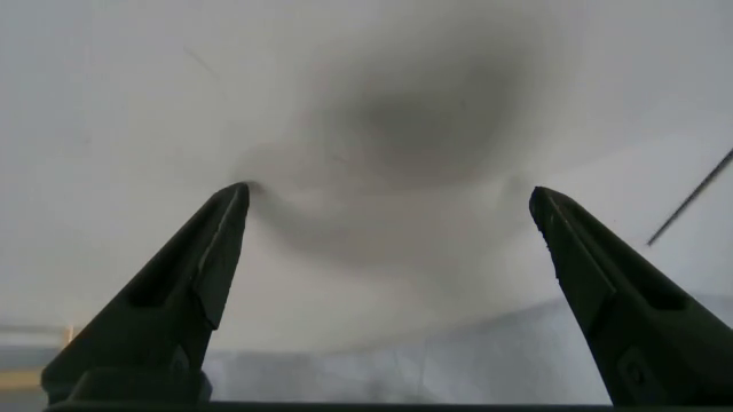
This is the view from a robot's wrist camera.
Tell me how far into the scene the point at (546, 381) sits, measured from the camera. around 60.4 centimetres
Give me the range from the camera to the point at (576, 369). around 59.4 centimetres
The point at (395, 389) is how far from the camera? around 69.9 centimetres
